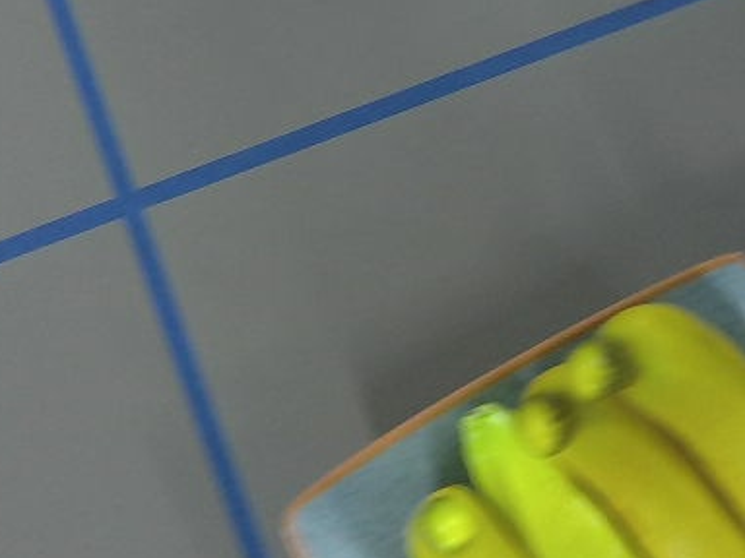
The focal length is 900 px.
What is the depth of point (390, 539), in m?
0.334
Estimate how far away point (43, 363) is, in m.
0.402
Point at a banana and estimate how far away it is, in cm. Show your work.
Pixel: (600, 442)
Edge pixels: (637, 540), (701, 481)
Span in pixels = √((701 − 637)² + (540 − 481)²) = 87 px
Actual span ≈ 2.9 cm
Distance from the camera = focal length × actual span ÷ span in pixels = 900 × 2.9 ÷ 87 = 30.0 cm
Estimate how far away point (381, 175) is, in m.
0.421
